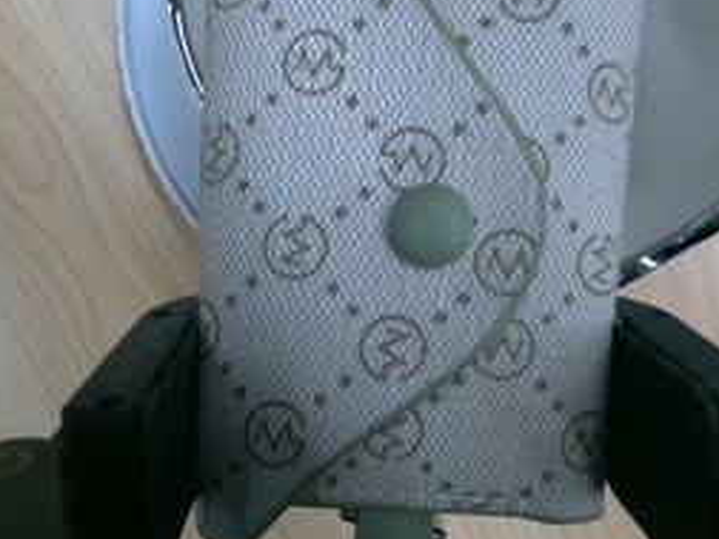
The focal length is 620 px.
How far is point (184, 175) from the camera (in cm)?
17.7
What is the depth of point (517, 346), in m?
0.081
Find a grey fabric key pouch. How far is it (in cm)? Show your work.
Pixel: (415, 240)
Opposite edges: (204, 252), (617, 252)
Size in the image = 617 − 204 = 413 px
Actual size ≈ 5.5 cm
Distance from the camera = focal length × actual size ÷ size in the image = 620 × 5.5 ÷ 413 = 8.3 cm
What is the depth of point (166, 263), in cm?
19.2
